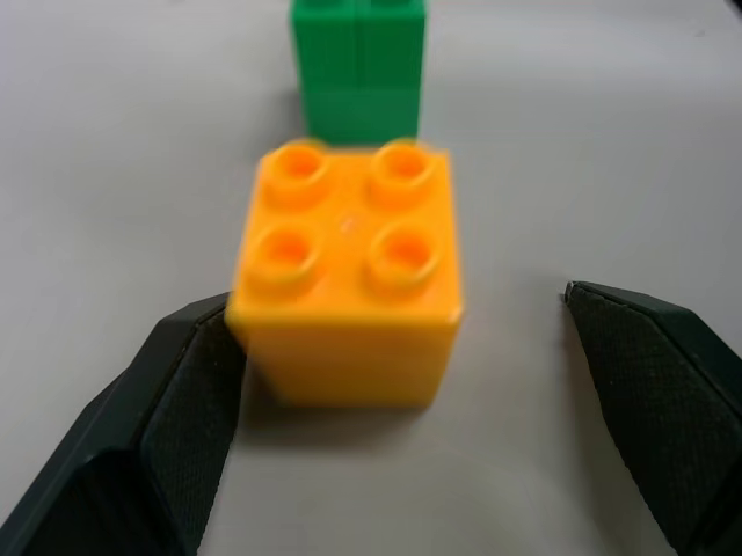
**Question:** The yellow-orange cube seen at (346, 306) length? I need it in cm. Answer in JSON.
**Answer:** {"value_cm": 4.8}

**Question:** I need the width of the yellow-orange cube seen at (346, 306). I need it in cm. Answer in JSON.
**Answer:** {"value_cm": 3.3}

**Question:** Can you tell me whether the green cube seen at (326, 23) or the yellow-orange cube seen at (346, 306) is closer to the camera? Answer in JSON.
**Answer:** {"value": "yellow-orange cube"}

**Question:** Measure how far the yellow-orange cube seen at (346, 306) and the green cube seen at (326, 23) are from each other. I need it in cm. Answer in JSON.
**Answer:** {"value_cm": 7.2}

